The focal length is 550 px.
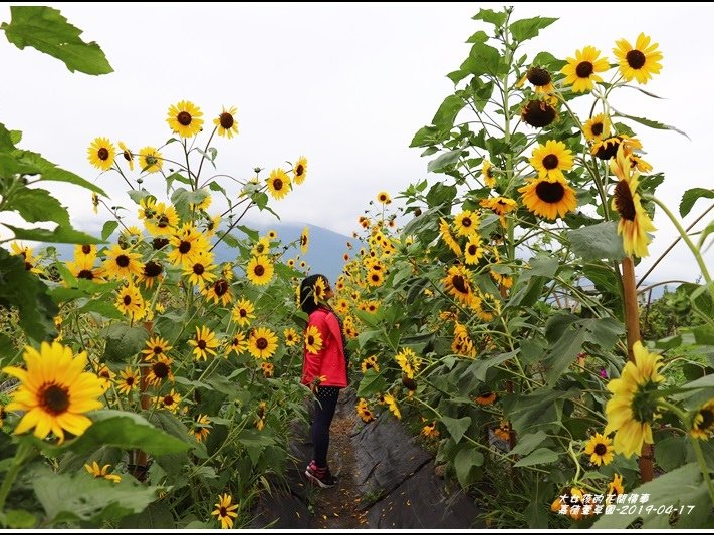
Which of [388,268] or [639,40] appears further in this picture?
[388,268]

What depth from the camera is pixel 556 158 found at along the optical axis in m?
1.76

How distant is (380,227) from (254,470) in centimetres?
338

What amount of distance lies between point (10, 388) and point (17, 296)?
16.1 ft

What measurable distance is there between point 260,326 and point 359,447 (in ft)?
7.27

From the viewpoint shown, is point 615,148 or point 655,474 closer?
point 615,148

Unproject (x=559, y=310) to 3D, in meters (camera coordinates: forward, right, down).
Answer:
(2.26, 0.82, 0.18)

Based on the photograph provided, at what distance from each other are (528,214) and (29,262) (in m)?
1.84

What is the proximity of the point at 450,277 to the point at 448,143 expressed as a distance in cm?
72

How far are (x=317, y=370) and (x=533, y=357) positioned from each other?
8.41 feet

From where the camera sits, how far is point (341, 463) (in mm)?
4932

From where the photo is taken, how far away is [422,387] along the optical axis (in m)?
2.99

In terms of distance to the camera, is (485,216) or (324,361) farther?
(324,361)

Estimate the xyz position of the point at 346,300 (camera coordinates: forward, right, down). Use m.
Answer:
(6.82, -0.12, 0.41)

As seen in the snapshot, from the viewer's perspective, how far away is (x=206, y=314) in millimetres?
2583

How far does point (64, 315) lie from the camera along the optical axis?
289cm

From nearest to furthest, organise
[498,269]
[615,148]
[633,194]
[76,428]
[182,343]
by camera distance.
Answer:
1. [76,428]
2. [633,194]
3. [615,148]
4. [498,269]
5. [182,343]

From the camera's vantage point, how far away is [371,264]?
209 inches

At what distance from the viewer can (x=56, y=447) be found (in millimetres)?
636

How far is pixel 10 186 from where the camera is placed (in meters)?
0.85

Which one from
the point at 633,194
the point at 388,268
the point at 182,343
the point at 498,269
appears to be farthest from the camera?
the point at 388,268

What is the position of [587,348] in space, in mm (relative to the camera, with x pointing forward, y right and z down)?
(2057, 853, 301)

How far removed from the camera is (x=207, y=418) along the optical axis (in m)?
2.48
